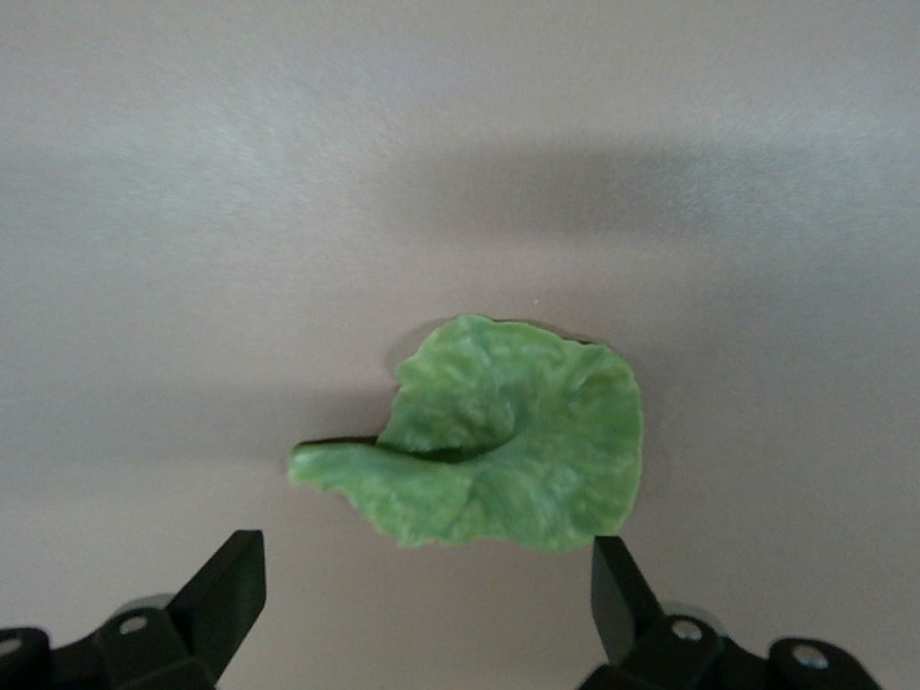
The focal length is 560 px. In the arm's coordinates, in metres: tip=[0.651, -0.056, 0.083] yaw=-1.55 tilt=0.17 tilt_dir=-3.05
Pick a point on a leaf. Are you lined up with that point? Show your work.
Leaf: at (509, 439)
Going straight down, the gripper lands at: (437, 455)
Error right in the picture ≈ 0.031 m
Error up in the picture ≈ 0.004 m
Picture right, in the arm's axes = (cos(yaw), sin(yaw)) = (cos(-1.55), sin(-1.55)) = (0.021, -1.000)
Picture up, in the arm's axes = (-sin(yaw), cos(yaw)) = (1.000, 0.021)
Move = error right × picture right + error up × picture up = 0.031 × (0.021, -1.000) + 0.004 × (1.000, 0.021) = (0.005, -0.031) m
Target = tip + move = (0.651, -0.056) + (0.005, -0.031) = (0.656, -0.087) m
Distance to move = √(0.005² + (-0.031)²) = 0.031 m
Lined up (within 0.02 m)? 0.031 ≥ 0.02, so no
